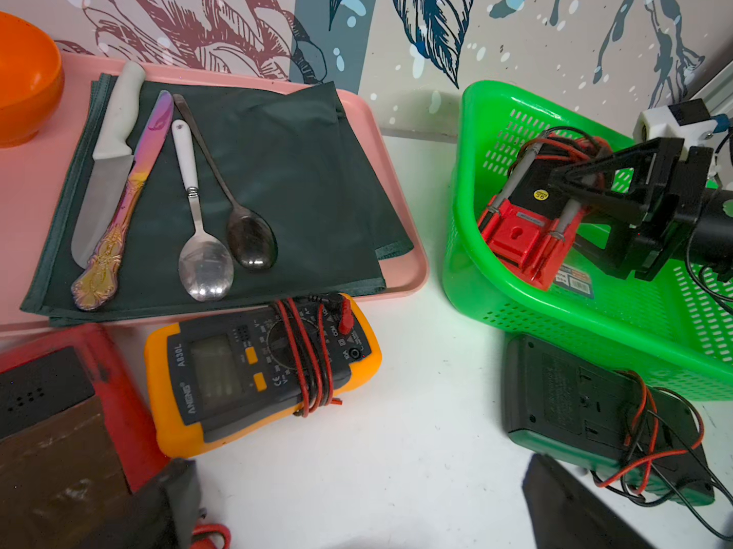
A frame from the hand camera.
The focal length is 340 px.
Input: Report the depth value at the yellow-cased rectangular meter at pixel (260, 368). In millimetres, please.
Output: Roughly 206 millimetres.
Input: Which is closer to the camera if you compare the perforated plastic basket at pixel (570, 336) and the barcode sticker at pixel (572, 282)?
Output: The perforated plastic basket is closer.
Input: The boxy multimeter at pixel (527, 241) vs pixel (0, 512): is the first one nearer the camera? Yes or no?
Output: no
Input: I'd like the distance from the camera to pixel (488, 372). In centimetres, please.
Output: Looks like 30.6 centimetres.
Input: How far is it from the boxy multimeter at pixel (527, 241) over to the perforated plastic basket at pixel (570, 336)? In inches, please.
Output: Straight line: 3.3 inches.
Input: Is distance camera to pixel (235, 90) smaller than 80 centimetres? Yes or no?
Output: yes
